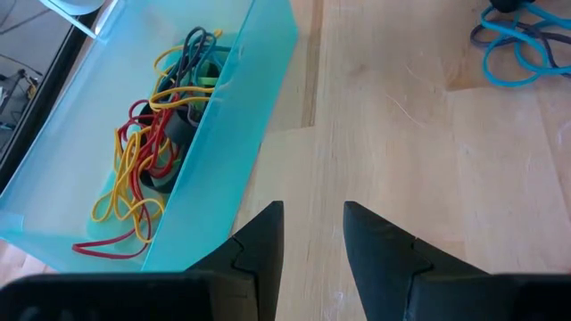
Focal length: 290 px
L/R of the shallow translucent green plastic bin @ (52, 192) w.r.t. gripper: Left.
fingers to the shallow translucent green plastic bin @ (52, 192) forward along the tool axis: 0.193 m.
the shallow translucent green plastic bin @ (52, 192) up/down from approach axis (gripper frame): 0.085 m down.
